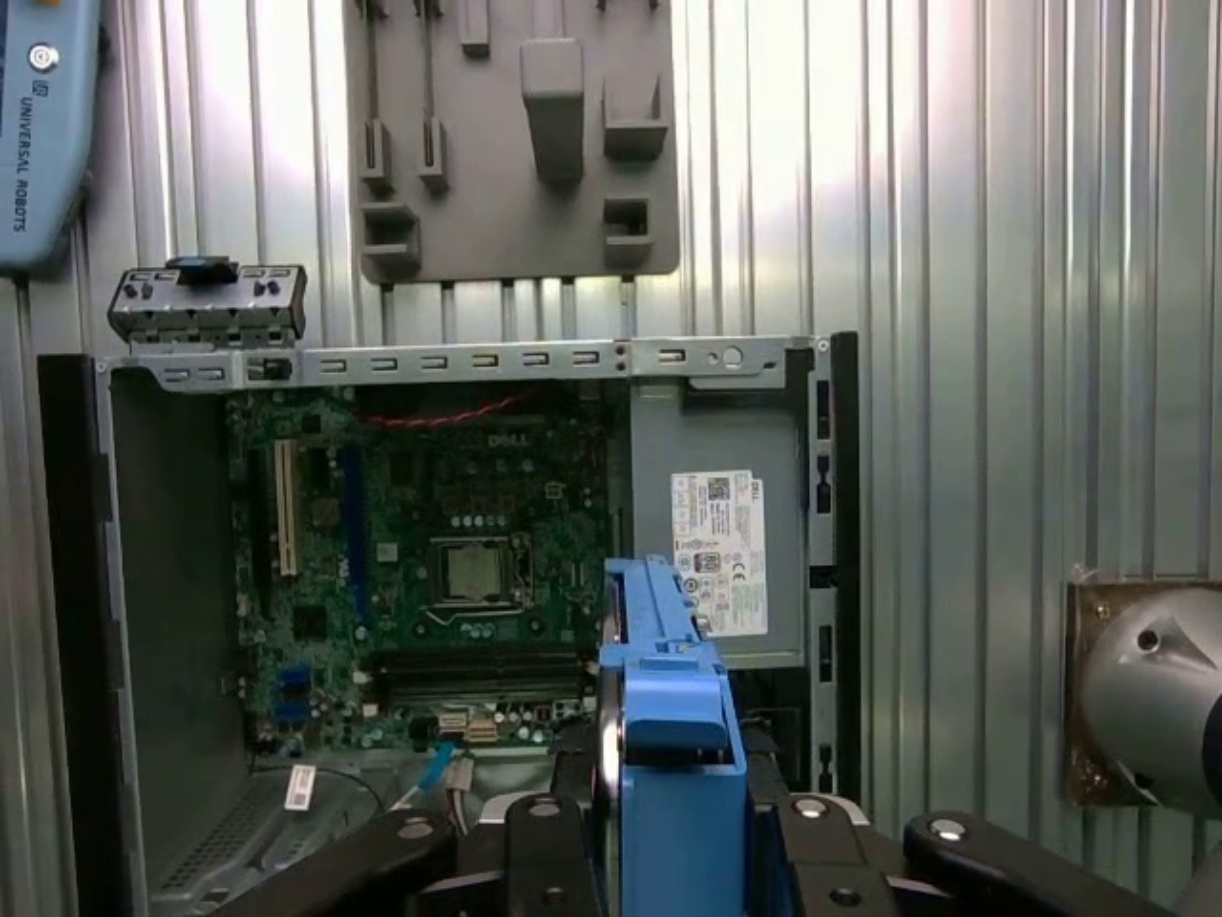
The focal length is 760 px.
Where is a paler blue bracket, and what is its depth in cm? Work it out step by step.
Location: (680, 763)
Opposite edges: (622, 742), (740, 732)
Span in pixels = sqrt((740 - 622)^2 + (742 - 732)^2) = 118 px
Real span: about 2.1 cm
Distance from the camera = focal length * real span / span in pixels = 760 * 2.1 / 118 = 13.5 cm
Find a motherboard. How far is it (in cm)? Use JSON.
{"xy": [422, 539], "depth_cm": 48.6}
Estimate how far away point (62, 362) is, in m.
0.323
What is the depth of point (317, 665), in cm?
49.0
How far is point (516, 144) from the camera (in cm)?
48.6
